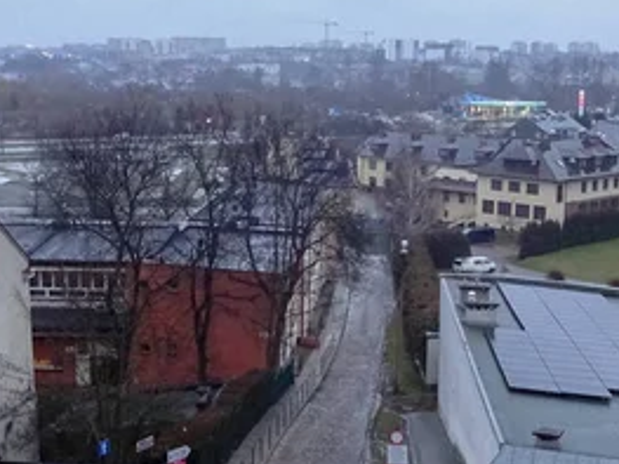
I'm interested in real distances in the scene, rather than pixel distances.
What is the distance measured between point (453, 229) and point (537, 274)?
22.3 feet

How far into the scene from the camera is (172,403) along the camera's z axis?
3333 centimetres

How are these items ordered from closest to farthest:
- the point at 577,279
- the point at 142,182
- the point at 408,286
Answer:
the point at 142,182
the point at 408,286
the point at 577,279

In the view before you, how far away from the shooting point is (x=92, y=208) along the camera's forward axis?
4092 centimetres

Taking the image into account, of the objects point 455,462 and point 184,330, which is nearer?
point 455,462

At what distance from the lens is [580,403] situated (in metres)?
26.8

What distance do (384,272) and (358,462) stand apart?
34.9m

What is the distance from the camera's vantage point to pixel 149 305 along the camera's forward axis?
37229mm

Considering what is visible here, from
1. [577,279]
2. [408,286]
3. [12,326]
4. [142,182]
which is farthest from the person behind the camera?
[577,279]

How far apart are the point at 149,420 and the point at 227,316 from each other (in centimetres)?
1113

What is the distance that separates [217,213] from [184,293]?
4.32 meters

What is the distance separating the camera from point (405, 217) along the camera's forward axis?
237 ft

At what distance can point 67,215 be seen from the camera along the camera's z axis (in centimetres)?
4372

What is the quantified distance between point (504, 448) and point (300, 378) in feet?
64.9

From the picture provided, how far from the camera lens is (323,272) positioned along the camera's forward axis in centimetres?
5655

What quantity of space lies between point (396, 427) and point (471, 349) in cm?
584

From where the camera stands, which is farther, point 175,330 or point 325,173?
point 325,173

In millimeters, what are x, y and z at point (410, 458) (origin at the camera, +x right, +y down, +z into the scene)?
(2830, 6316, 31874)

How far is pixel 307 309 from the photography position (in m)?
50.4

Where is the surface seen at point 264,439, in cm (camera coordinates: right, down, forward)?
(-130, 604, 3340)

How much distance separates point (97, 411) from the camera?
28.2 metres

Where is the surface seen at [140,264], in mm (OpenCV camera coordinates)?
(-5598, 1101, 38370)

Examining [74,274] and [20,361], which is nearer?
[20,361]
